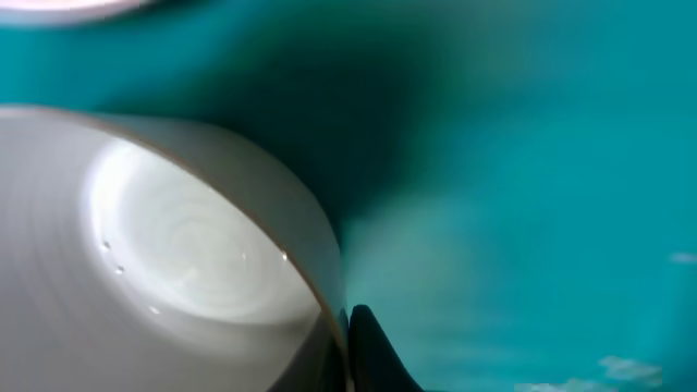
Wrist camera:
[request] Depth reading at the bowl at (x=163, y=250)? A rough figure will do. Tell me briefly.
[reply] The depth of the bowl at (x=163, y=250) is 131 millimeters.
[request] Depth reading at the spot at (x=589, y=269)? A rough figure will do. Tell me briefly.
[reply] The depth of the spot at (x=589, y=269) is 118 millimeters.
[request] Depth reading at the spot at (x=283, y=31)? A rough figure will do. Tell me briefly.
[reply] The depth of the spot at (x=283, y=31) is 98 millimeters.
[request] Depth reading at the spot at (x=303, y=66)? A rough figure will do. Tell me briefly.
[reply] The depth of the spot at (x=303, y=66) is 101 millimeters.
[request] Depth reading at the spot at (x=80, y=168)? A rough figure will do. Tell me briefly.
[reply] The depth of the spot at (x=80, y=168) is 120 millimeters.
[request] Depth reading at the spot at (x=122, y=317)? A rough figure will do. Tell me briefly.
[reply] The depth of the spot at (x=122, y=317) is 134 millimeters.
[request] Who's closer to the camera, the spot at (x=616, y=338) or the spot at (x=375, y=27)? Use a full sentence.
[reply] Of the spot at (x=616, y=338) and the spot at (x=375, y=27), nearest the camera position is the spot at (x=375, y=27).
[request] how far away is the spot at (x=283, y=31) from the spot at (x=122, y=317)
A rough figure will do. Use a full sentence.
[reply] The Euclidean distance from the spot at (x=122, y=317) to the spot at (x=283, y=31) measures 121 millimeters.
